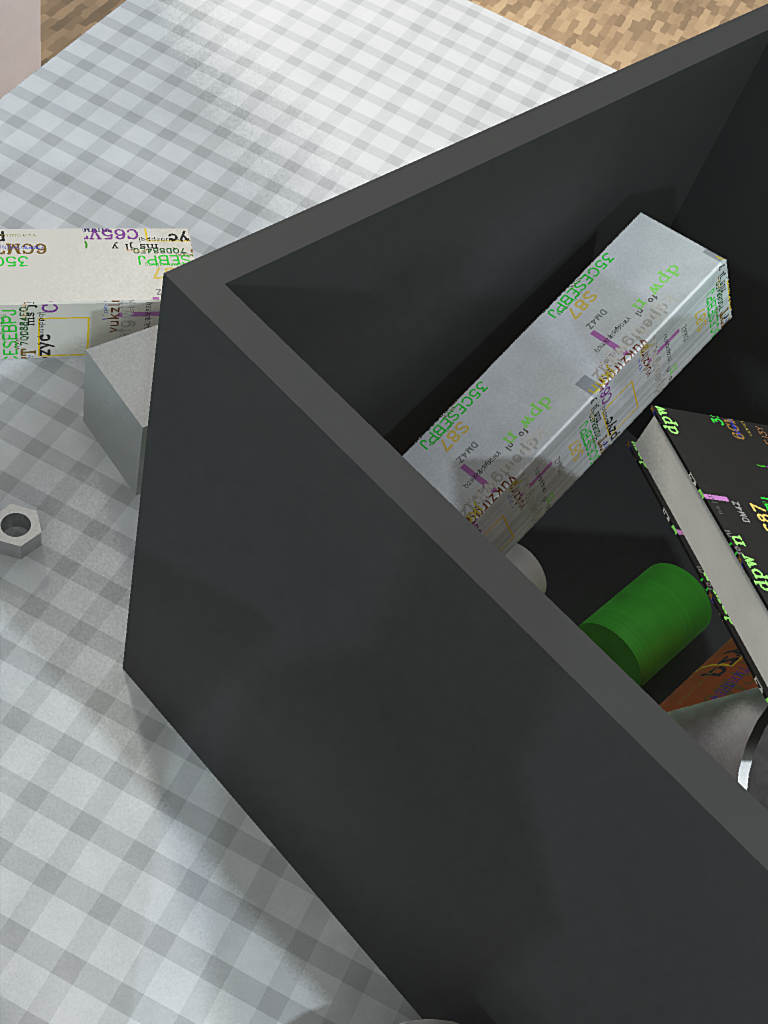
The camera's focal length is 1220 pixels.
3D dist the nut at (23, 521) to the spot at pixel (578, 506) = 261 mm.
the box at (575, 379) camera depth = 448 mm.
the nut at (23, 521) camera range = 520 mm.
